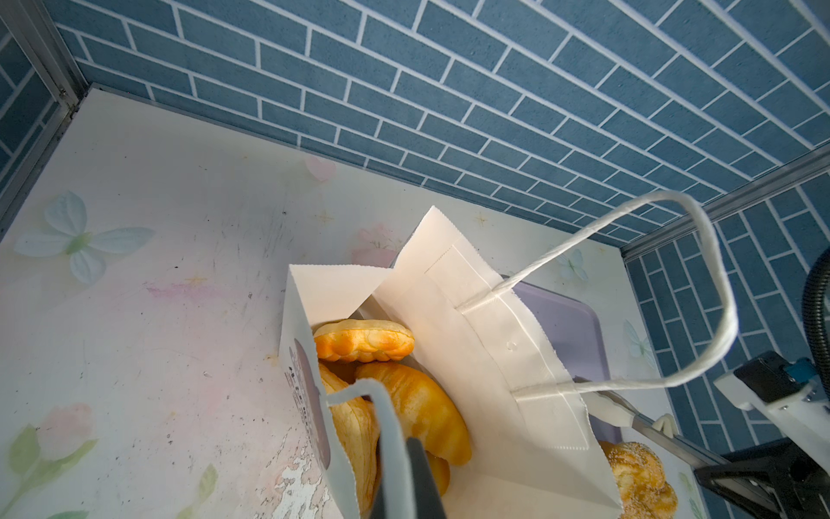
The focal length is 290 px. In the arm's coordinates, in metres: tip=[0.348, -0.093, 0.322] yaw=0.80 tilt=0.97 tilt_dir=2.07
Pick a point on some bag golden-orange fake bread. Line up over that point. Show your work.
Bag golden-orange fake bread: at (373, 339)
Going straight down, the gripper lands at: (297, 436)
Offset right in the picture: about 0.030 m
Offset up in the picture: about 0.068 m
Picture right, in the arm's axes = (cos(yaw), sin(yaw)) = (cos(0.80), sin(0.80)) = (0.697, 0.717)
Picture up, in the arm's axes = (-sin(yaw), cos(yaw)) = (-0.717, 0.697)
Move = offset right * picture right + offset up * picture up = 0.030 * (0.697, 0.717) + 0.068 * (-0.717, 0.697) = (-0.028, 0.069) m
Goal = tip + move = (0.348, -0.093) + (-0.028, 0.069) = (0.320, -0.024) m
Distance to move = sqrt((-0.028)^2 + 0.069^2) = 0.074 m
Lined up to begin with (within 0.02 m)? 0.074 >= 0.02, so no
